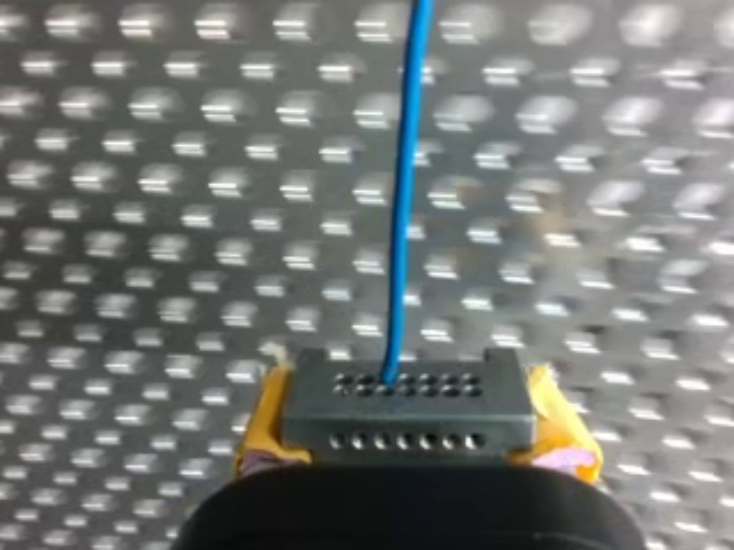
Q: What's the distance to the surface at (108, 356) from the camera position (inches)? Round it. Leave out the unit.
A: 9
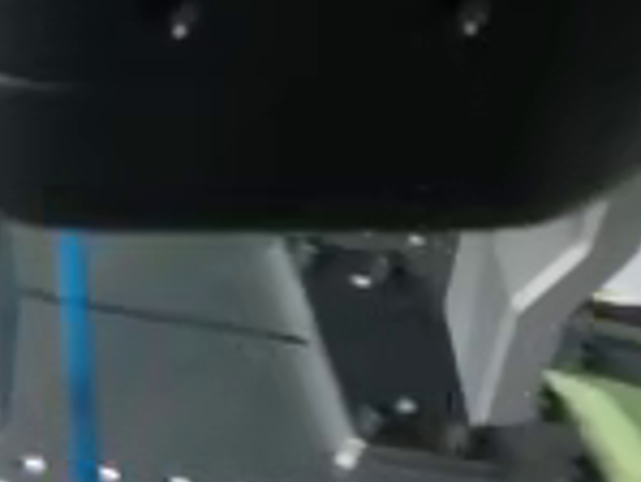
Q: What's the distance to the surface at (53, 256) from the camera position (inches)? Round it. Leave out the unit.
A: 15
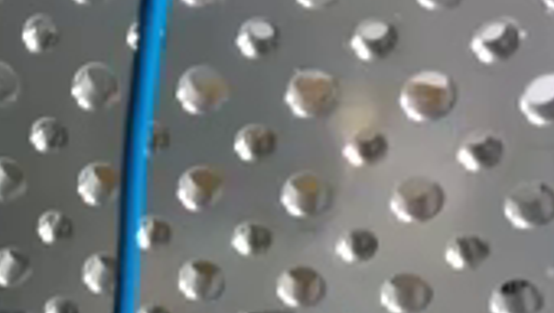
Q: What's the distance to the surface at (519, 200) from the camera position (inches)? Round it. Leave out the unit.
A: 7
